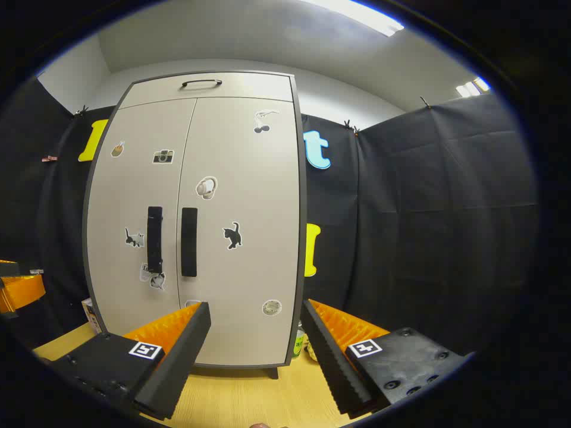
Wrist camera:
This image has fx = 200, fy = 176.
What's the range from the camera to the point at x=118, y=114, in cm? 31.6 cm
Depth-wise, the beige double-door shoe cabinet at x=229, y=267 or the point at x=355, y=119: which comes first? the beige double-door shoe cabinet at x=229, y=267
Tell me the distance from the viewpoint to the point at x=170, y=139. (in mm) 348 mm
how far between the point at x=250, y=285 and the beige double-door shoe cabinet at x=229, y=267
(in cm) 5.8 cm
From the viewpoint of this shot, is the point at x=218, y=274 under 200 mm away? no
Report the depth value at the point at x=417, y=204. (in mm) 754 mm
